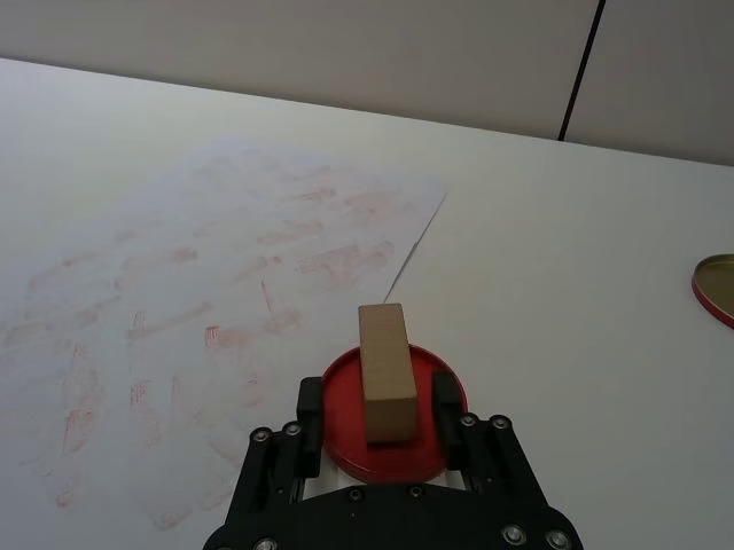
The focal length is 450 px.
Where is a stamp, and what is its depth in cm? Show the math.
Position in the image: (388, 366)
Edges: (383, 303), (393, 442)
Apparent size = √((393 - 383)² + (442 - 303)²) = 139 px
True size ≈ 5.4 cm
Distance = focal length × true size / apparent size = 450 × 5.4 / 139 = 17.5 cm
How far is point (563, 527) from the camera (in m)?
0.100
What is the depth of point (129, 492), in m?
0.171
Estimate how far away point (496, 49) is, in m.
0.354
